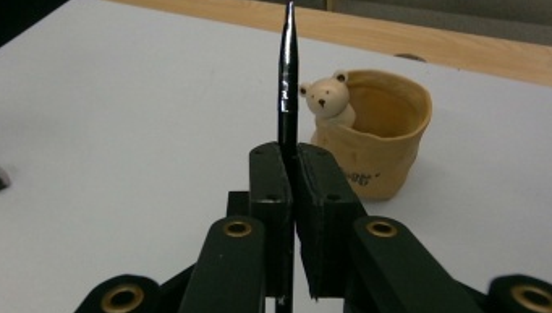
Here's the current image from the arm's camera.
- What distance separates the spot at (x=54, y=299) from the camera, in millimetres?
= 259
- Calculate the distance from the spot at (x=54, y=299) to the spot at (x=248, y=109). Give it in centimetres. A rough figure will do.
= 24
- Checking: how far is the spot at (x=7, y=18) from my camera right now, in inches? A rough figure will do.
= 44
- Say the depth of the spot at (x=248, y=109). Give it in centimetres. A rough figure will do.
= 37
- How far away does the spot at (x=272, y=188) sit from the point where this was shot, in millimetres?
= 83
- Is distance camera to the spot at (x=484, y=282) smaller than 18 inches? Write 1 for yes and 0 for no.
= 1
